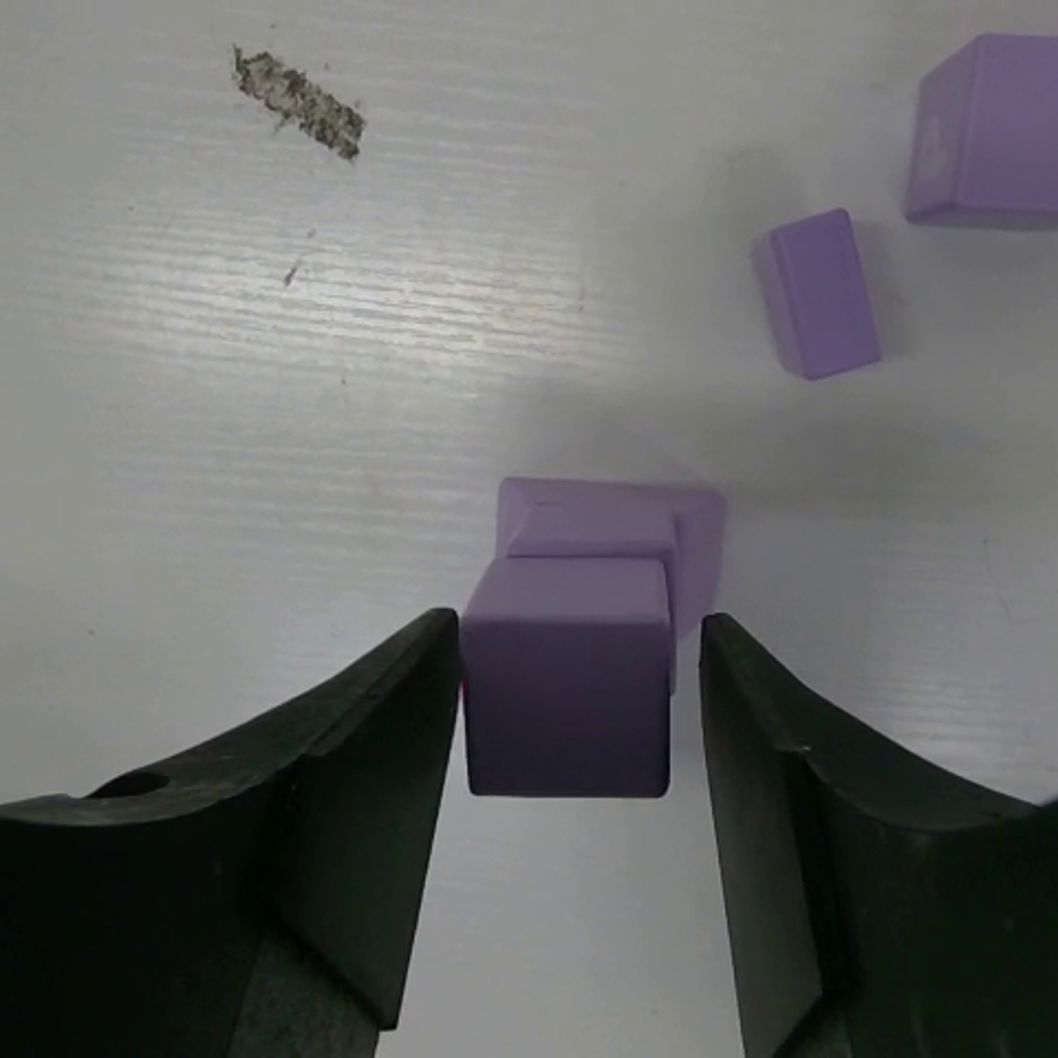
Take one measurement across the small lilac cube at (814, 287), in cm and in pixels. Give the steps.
Real size ≈ 2.9 cm
Endpoints: (798, 222), (836, 374)
Size in pixels = √((836 - 798)² + (374 - 222)²) = 157 px
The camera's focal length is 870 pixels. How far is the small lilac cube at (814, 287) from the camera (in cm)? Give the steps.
Depth = focal length × real size / size in pixels = 870 × 2.9 / 157 = 16.1 cm
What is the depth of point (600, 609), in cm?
12.5
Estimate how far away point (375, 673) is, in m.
0.111
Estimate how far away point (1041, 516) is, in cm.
20.1
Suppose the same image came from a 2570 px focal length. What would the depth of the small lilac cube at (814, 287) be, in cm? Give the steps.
Depth = focal length × real size / size in pixels = 2570 × 2.9 / 157 = 47.5 cm
